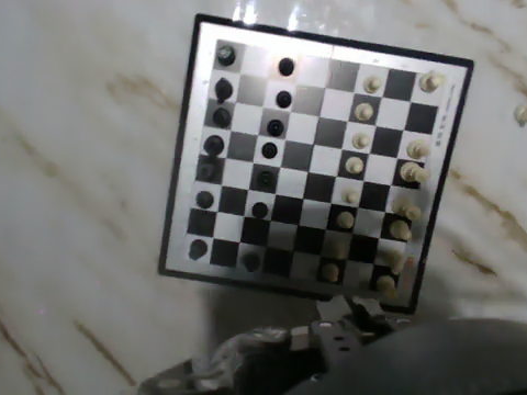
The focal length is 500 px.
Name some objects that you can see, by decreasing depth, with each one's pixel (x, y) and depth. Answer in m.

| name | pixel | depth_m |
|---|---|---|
| black chess piece | [251, 261] | 0.412 |
| white chess piece | [399, 229] | 0.411 |
| black chess piece | [198, 248] | 0.410 |
| black chess piece | [259, 210] | 0.405 |
| black chess piece | [204, 200] | 0.403 |
| white chess piece | [410, 171] | 0.401 |
| white chess piece | [355, 166] | 0.400 |
| white chess piece | [417, 149] | 0.399 |
| black and white chessboard | [309, 165] | 0.399 |
| black chess piece | [269, 150] | 0.397 |
| black chess piece | [213, 145] | 0.396 |
| black chess piece | [276, 127] | 0.394 |
| white chess piece | [363, 112] | 0.393 |
| black chess piece | [222, 117] | 0.392 |
| white chess piece | [429, 81] | 0.391 |
| black chess piece | [283, 99] | 0.390 |
| white chess piece | [372, 83] | 0.389 |
| black chess piece | [223, 89] | 0.389 |
| black chess piece | [286, 66] | 0.386 |
| black chess piece | [226, 55] | 0.384 |

